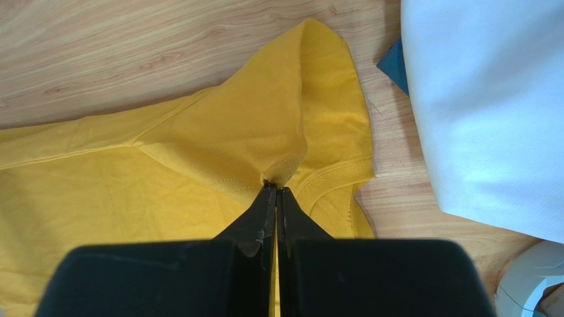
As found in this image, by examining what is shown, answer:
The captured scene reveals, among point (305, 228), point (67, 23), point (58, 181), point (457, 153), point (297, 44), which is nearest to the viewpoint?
point (305, 228)

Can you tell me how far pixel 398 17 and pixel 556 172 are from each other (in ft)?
0.54

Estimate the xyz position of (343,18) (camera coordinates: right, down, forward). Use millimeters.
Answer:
(58, -124, 252)

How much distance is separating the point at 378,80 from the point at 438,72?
2.74 inches

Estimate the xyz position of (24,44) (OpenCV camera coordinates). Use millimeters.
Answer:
(-285, -127, 315)

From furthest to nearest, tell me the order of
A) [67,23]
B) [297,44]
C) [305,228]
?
[67,23]
[297,44]
[305,228]

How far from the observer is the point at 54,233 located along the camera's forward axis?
1.321 ft

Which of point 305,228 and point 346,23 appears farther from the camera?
point 346,23

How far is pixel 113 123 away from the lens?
12.68 inches

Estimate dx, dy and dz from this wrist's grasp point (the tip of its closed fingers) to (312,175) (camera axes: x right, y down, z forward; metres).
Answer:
(0.034, 0.001, 0.133)

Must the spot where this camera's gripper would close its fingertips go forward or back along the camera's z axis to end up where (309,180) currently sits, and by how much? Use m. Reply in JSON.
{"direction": "forward", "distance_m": 0.133}

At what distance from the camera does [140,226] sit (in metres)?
0.37

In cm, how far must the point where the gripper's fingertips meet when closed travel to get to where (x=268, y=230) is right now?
6.3

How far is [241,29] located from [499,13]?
7.87 inches

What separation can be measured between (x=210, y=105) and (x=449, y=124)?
209mm

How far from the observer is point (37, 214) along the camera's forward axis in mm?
397

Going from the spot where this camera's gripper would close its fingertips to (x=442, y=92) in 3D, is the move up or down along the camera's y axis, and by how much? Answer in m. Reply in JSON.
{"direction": "up", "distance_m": 0.064}

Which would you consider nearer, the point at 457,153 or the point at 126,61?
the point at 457,153

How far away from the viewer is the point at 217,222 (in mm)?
345

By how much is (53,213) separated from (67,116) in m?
0.15

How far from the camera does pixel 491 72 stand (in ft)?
0.59

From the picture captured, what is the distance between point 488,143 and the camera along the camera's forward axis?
0.614ft

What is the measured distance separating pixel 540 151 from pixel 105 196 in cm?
43.4

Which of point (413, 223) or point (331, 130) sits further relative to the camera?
point (413, 223)

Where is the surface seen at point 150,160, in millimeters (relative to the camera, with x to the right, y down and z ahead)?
(-151, 3, 334)

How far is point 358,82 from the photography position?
263 mm

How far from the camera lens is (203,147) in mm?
287
